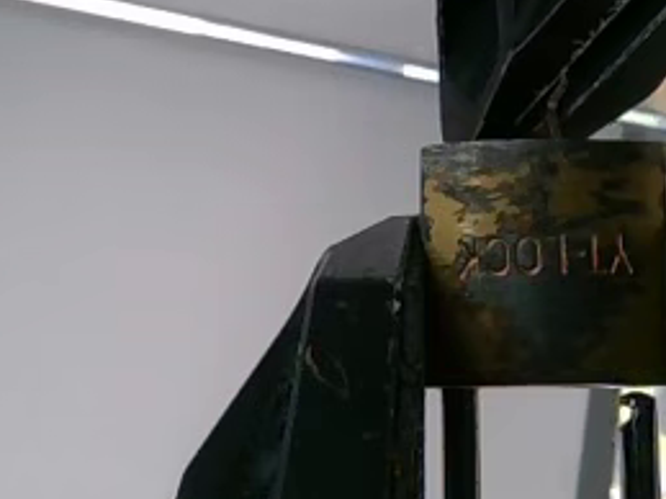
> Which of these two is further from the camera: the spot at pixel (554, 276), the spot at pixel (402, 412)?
the spot at pixel (554, 276)
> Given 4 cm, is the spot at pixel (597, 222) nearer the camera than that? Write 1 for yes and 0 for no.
0
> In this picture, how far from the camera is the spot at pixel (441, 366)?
9.7 cm
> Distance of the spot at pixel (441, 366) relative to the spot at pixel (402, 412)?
2.7 cm
